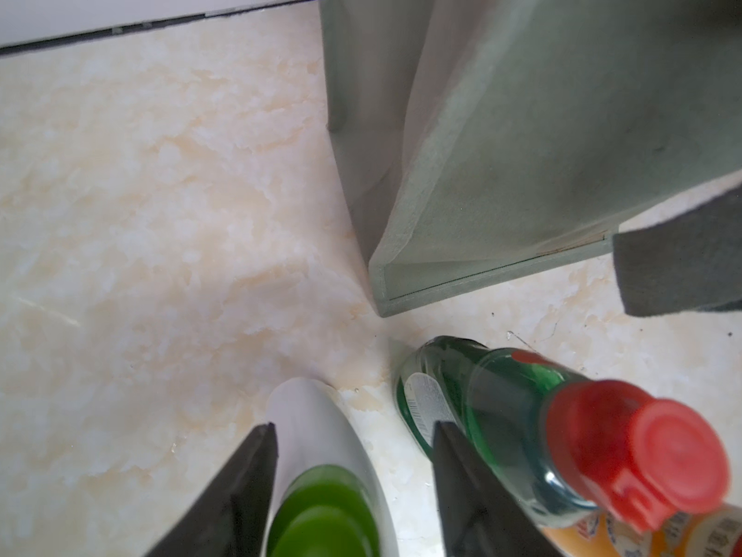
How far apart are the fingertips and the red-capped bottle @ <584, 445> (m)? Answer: About 0.061m.
